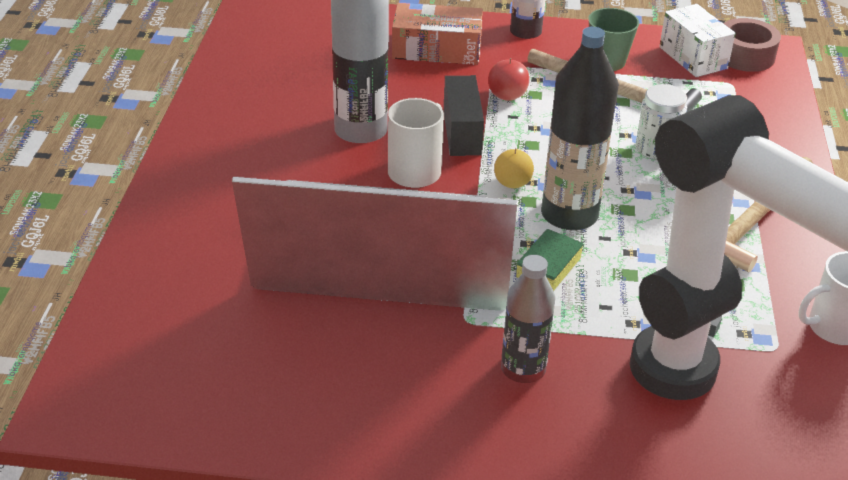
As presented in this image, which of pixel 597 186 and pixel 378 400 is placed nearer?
pixel 378 400

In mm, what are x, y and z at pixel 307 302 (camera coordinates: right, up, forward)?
(-161, -86, 1659)

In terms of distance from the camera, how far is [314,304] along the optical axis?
5.435 feet

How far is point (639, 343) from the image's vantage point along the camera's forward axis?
1563 millimetres

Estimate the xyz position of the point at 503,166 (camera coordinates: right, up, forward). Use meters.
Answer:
(0.121, 0.112, 1.834)

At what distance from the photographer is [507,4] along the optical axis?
421.4 cm

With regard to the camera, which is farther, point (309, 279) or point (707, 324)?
point (309, 279)

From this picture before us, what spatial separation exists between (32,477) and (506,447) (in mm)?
1476

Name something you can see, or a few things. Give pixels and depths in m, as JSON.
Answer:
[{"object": "sponge", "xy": [556, 255], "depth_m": 1.701}, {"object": "jar", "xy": [657, 113], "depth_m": 1.878}]

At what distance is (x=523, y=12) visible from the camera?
7.168ft

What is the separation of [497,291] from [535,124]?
47.3 cm

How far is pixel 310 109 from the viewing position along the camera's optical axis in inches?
79.63

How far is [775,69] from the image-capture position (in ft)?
7.079

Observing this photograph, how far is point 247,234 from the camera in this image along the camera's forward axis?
157.9 centimetres

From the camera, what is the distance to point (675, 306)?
4.742 feet

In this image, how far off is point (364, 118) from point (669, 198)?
0.496 metres

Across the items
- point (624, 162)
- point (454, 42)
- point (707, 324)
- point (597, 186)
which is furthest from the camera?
point (454, 42)

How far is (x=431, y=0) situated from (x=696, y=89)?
2292 mm
